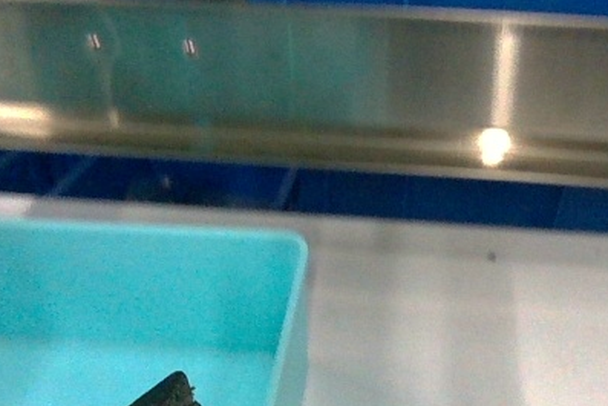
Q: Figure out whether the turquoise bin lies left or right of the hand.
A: Left.
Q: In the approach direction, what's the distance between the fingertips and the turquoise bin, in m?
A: 0.221 meters.
